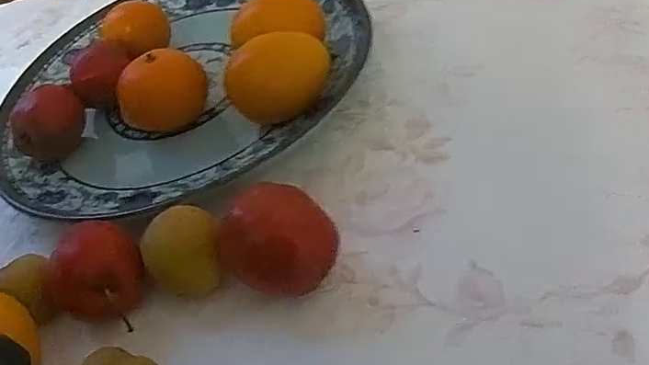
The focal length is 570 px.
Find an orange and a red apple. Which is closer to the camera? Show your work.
Orange: pixel (278, 74), depth ≈ 18.6 cm
Red apple: pixel (278, 240), depth ≈ 14.9 cm
Comparison: 14.9 < 18.6
Closer: red apple
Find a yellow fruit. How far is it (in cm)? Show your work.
Position in the image: (181, 256)
Endpoints: (176, 206), (183, 295)
Size in the image = √((183 - 176)² + (295 - 206)²) = 89 px
Real size ≈ 2.7 cm
Depth = focal length · real size / size in the image = 570 · 2.7 / 89 = 17.3 cm
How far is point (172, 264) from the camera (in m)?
0.163
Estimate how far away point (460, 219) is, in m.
0.166
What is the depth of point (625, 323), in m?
0.128
